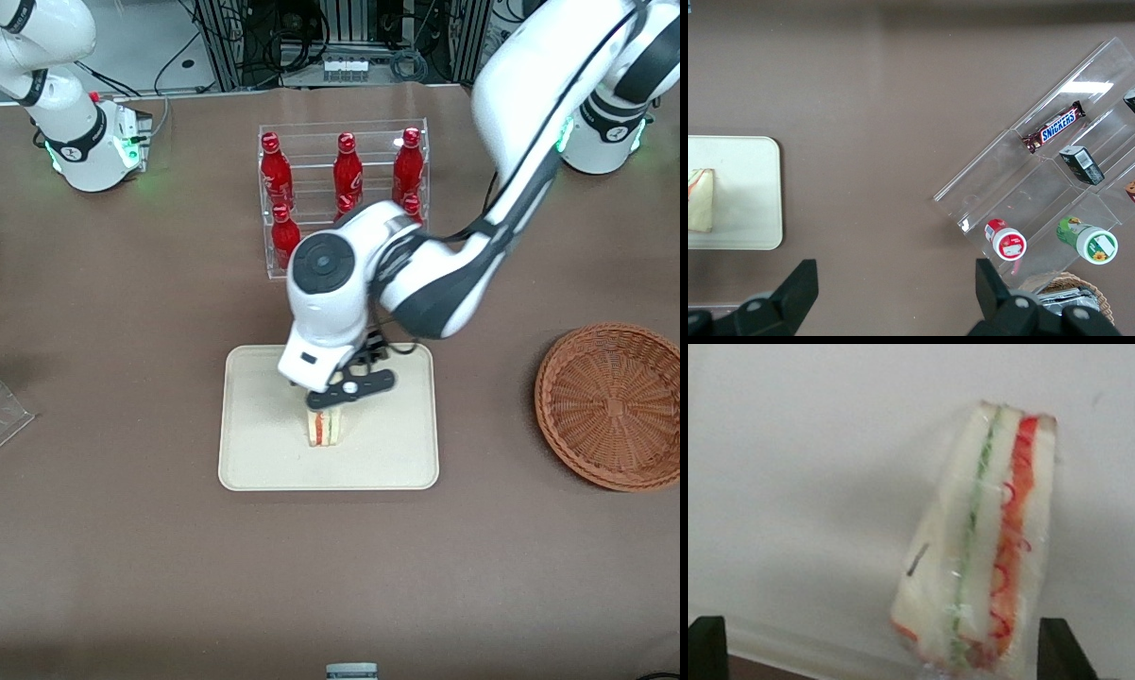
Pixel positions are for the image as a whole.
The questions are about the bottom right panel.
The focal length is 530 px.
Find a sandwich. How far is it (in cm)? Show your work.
Position in the image: (980, 546)
Edge pixels: (950, 673), (1007, 407)
Size in pixels = sqrt((1007 - 950)**2 + (673 - 407)**2) = 272 px
Real size ~ 13.9 cm
Depth = focal length * real size / size in pixels = 530 * 13.9 / 272 = 27.1 cm
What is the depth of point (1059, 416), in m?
0.30
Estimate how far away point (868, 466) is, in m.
0.30
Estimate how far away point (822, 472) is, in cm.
30.5
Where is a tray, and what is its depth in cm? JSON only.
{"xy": [786, 366], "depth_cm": 29.7}
